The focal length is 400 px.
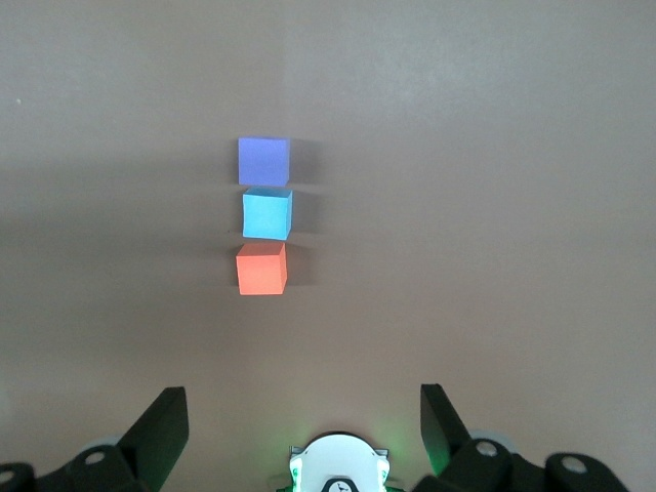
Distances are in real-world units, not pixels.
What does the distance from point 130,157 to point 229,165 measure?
0.14 metres

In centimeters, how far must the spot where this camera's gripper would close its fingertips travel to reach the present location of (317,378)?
56.4

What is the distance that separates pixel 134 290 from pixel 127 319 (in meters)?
0.06

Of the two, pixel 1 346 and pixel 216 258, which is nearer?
pixel 216 258

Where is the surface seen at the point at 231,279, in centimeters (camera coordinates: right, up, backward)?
(-16.0, -5.1, -63.8)

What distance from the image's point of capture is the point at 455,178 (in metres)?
0.58

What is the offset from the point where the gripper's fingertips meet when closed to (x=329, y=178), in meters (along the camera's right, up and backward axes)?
(0.009, 0.160, -0.417)

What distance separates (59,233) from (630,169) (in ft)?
2.83

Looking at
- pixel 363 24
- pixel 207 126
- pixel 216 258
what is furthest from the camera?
pixel 216 258

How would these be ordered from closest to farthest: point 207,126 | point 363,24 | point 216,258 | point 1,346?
point 363,24
point 207,126
point 216,258
point 1,346

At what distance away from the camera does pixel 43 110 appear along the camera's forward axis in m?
0.55

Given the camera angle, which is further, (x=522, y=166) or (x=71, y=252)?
(x=71, y=252)

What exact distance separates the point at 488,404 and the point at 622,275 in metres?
0.31

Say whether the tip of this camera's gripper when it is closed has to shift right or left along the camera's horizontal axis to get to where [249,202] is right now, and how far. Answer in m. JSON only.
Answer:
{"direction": "left", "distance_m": 0.098}

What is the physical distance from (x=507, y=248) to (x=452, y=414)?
54.5 centimetres

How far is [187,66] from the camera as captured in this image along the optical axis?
53.1 cm

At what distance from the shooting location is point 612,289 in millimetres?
631

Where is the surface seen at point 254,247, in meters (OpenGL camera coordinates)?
(-0.114, 0.000, -0.600)

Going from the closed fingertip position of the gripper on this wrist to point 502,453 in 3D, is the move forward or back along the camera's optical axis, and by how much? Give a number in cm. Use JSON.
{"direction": "back", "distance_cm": 6.2}

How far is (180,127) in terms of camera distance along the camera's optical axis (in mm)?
559

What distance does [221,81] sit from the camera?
537mm

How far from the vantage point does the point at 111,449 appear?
0.11 meters

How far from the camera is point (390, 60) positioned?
525mm

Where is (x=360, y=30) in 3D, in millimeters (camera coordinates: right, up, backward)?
(39, 283, -513)

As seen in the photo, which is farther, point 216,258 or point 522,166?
point 216,258

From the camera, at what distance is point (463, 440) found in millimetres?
113

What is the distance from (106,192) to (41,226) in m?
0.12
